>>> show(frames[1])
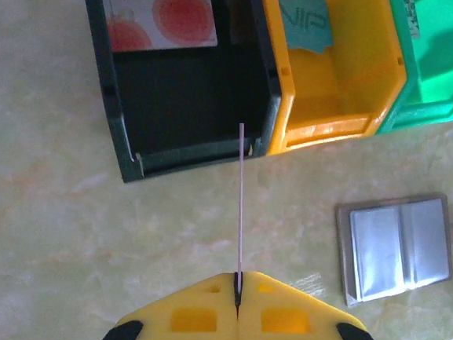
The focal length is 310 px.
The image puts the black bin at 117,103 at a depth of 189 mm.
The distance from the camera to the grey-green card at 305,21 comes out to 308 mm.
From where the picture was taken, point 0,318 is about 231 mm away.
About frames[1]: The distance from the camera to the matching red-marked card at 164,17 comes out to 265 mm.
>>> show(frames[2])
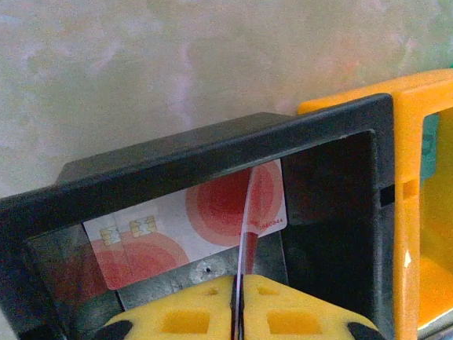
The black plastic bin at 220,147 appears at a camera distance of 80 mm.
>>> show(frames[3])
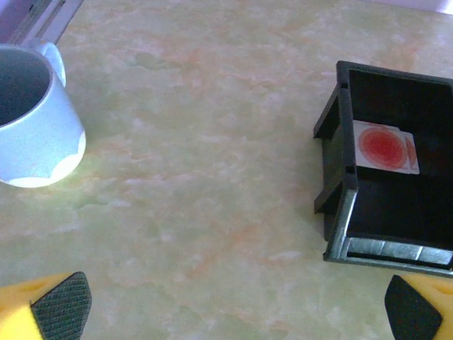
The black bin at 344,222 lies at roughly 231 mm from the camera.
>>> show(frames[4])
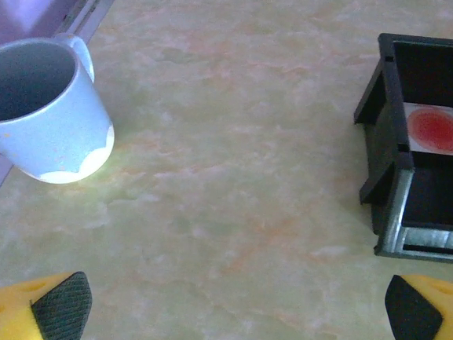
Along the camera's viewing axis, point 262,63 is 364 mm out.
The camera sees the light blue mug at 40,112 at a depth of 206 mm.
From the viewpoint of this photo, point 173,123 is 320 mm away.
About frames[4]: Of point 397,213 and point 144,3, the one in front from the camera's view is point 397,213.
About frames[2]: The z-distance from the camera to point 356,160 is 107 mm.
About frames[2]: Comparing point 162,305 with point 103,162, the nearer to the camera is point 162,305.
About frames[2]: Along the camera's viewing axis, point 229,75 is 156 mm out.
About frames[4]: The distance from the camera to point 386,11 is 411 mm.
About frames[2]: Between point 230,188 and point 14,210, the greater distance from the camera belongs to point 230,188.
